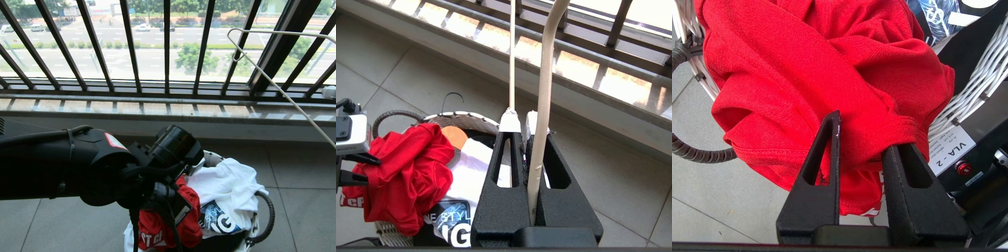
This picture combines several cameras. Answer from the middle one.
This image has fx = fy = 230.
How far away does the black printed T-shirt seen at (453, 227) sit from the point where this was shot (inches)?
17.1 in.
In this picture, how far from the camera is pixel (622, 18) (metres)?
0.442 m.
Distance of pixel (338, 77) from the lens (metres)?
1.139 m.
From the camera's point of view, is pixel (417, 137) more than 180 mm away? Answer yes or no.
Yes.
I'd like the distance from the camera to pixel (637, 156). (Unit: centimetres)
73.5 cm.
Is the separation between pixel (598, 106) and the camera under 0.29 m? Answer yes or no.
No.
